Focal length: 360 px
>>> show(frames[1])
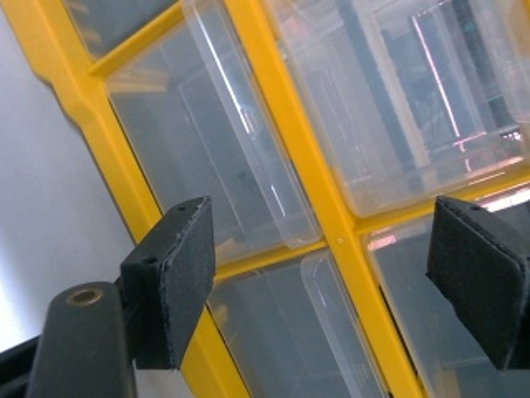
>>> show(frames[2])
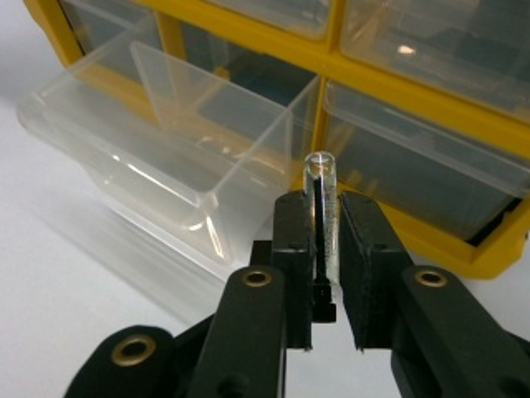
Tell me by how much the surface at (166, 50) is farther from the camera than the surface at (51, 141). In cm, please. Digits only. 7.1
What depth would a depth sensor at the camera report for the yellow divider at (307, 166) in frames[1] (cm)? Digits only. 15.1
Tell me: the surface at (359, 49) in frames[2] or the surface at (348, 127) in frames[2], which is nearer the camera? surface at (359, 49) in frames[2]
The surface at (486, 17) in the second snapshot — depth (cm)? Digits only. 13.2
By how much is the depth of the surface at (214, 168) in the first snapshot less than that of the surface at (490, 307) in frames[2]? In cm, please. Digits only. 4.1
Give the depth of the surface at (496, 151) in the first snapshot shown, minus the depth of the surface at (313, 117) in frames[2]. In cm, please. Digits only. -8.7
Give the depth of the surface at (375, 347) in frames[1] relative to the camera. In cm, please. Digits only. 15.8
